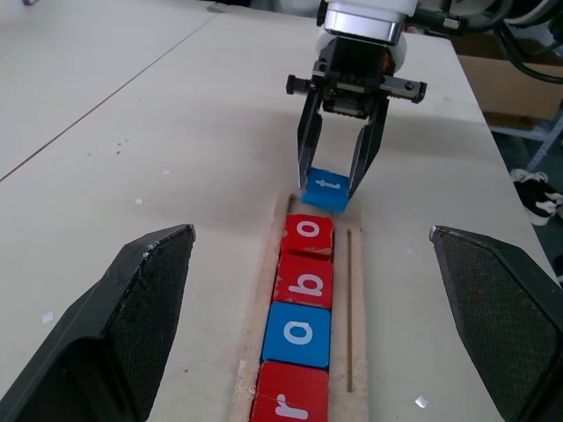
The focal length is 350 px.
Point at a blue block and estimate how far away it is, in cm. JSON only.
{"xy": [297, 330], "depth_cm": 17.2}
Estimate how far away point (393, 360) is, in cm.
17.4
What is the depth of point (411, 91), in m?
0.230
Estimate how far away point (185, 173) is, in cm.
26.2
